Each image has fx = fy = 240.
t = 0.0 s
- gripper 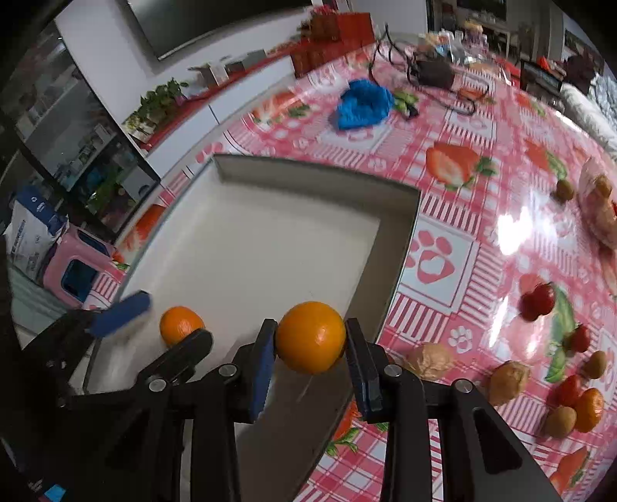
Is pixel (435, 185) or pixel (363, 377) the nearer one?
pixel (363, 377)
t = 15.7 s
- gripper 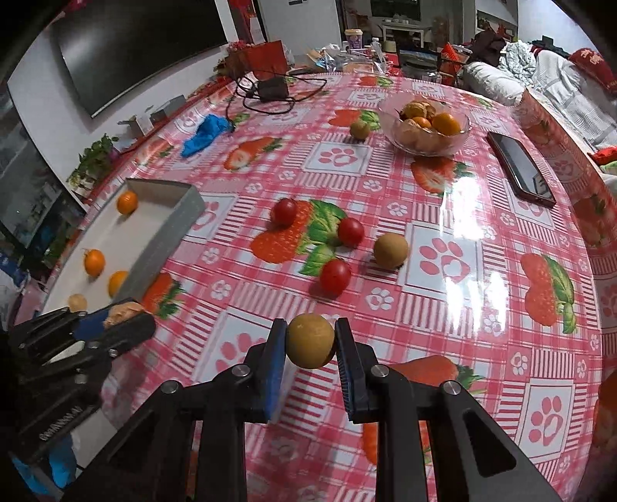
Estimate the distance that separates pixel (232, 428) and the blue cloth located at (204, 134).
45.2 centimeters
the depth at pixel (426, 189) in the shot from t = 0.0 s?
18.9 centimeters
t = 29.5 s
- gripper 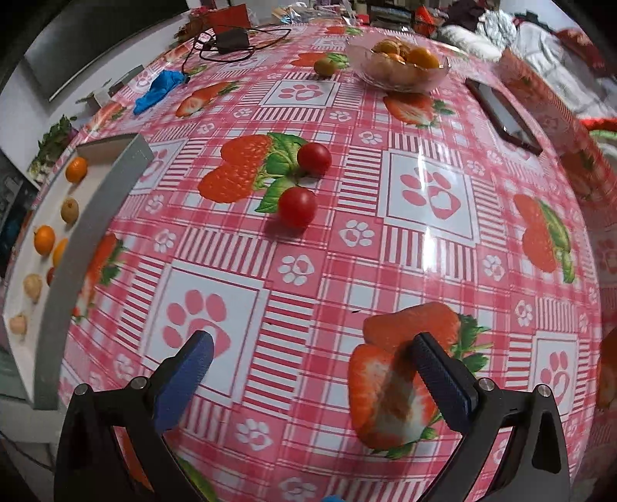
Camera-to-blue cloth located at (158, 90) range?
24.6 centimeters
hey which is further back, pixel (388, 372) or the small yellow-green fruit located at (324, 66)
the small yellow-green fruit located at (324, 66)
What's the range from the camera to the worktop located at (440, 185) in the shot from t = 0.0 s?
18.8 centimeters
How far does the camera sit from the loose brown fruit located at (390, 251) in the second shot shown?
16.2 centimeters
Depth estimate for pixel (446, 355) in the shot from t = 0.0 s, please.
10.8 centimeters
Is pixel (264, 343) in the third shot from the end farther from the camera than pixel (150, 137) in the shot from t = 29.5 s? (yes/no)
no
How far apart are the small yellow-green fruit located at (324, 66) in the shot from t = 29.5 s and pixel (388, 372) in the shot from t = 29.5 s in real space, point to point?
29.6 centimeters
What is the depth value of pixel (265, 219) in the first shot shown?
20.3 centimeters
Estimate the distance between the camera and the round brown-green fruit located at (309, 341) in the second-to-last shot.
9.9 centimeters
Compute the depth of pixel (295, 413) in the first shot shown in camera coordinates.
12.9 centimeters
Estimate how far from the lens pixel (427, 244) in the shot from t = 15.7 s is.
18.3 centimeters
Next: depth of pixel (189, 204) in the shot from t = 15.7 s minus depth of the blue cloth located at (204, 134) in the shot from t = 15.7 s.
-13.4 centimeters
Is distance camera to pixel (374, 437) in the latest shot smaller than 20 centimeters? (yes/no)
yes
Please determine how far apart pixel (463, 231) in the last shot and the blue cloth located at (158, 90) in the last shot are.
44.6 centimeters
